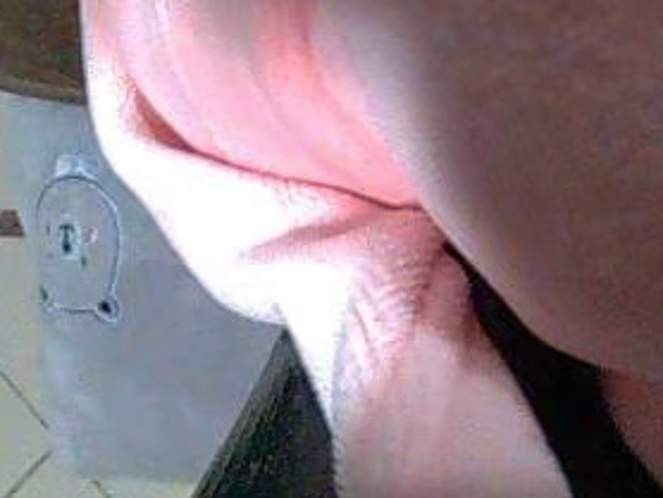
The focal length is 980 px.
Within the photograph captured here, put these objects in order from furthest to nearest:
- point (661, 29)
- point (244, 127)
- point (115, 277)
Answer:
point (115, 277), point (244, 127), point (661, 29)

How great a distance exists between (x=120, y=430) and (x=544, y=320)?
0.587 metres

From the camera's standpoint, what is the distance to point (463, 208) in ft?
0.199

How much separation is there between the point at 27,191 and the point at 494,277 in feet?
1.870

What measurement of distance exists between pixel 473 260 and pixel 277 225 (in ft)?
0.069

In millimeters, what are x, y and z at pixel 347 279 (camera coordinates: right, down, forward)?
(1, 2, 70)

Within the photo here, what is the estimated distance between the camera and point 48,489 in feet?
2.392

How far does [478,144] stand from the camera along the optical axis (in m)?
0.058

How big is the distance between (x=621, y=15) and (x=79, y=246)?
21.76 inches

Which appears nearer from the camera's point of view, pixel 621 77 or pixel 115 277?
pixel 621 77

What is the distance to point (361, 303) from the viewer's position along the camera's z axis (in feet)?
0.222

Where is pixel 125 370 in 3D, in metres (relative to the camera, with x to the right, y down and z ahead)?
(-0.126, 0.074, 0.594)

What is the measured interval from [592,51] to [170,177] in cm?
4.6

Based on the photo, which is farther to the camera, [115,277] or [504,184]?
[115,277]

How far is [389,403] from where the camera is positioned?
0.203ft

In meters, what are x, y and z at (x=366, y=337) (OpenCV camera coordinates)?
(0.002, 0.006, 0.066)

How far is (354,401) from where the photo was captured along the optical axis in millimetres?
63

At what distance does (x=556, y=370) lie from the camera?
64 millimetres

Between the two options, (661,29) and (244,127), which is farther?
(244,127)

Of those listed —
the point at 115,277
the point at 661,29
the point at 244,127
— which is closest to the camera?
the point at 661,29

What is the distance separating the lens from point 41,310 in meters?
0.596

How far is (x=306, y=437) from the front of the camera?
0.065m
